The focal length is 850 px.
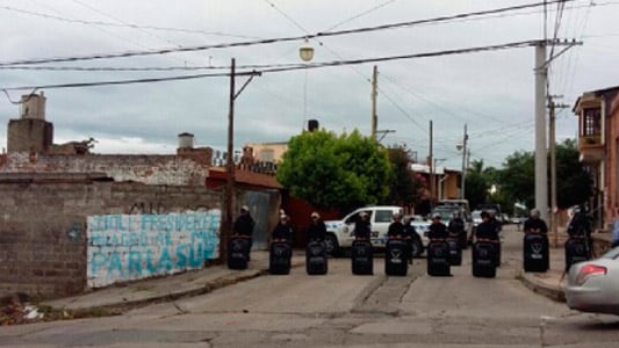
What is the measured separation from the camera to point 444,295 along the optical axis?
691 inches

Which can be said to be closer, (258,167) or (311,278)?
(311,278)

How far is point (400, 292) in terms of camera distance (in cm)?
1803

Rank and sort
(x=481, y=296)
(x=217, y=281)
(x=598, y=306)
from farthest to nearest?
(x=217, y=281)
(x=481, y=296)
(x=598, y=306)

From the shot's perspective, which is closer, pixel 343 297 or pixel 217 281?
pixel 343 297

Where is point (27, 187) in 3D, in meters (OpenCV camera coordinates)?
(-7.20, 0.34, 21.85)

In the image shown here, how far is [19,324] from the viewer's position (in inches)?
656

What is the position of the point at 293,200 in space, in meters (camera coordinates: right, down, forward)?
(-0.74, 1.19, 38.97)

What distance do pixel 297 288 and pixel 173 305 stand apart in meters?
3.01

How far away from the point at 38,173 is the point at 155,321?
28.4 feet

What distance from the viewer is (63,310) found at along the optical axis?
1742 cm

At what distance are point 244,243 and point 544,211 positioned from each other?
307 inches

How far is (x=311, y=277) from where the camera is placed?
839 inches

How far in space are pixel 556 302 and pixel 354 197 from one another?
20.9 m

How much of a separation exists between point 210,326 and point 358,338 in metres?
2.92

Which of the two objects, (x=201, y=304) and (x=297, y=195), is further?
(x=297, y=195)

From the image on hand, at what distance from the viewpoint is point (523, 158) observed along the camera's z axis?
204ft

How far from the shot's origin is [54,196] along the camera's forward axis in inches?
846

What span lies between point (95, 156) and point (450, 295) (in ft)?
69.9

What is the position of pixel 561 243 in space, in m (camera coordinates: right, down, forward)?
(12.51, 3.43, 42.26)

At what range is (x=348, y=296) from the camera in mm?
17574

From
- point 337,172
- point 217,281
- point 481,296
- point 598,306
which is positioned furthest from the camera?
point 337,172

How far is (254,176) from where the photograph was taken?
36.6m
